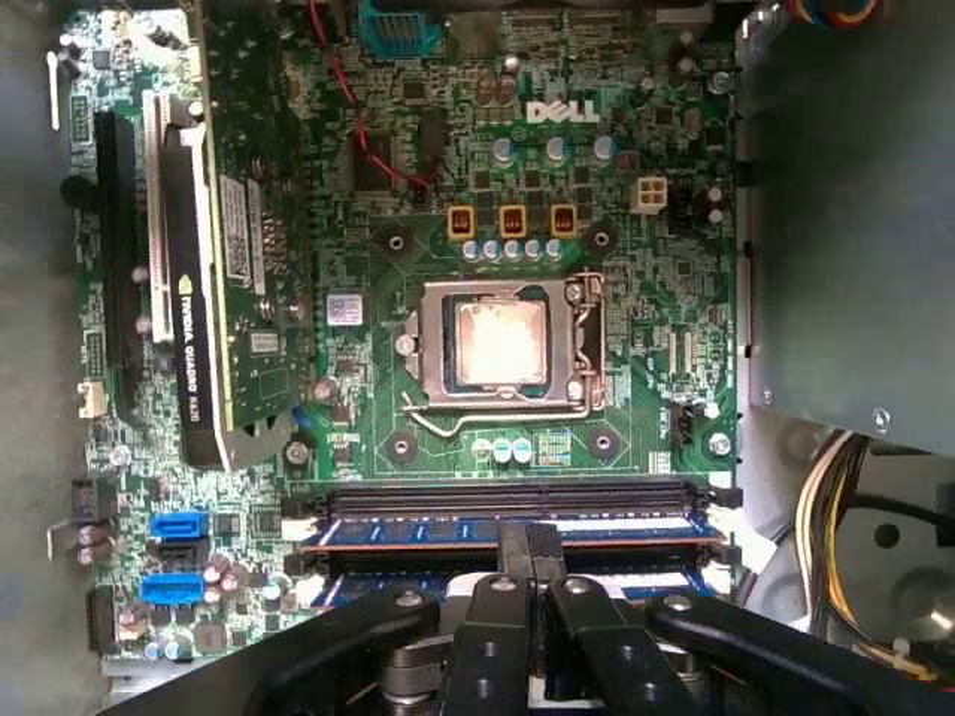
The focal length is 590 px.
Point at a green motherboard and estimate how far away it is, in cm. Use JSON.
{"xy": [469, 269], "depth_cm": 21.6}
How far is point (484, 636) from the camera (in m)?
0.094
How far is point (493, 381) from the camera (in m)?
0.214
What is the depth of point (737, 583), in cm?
22.4
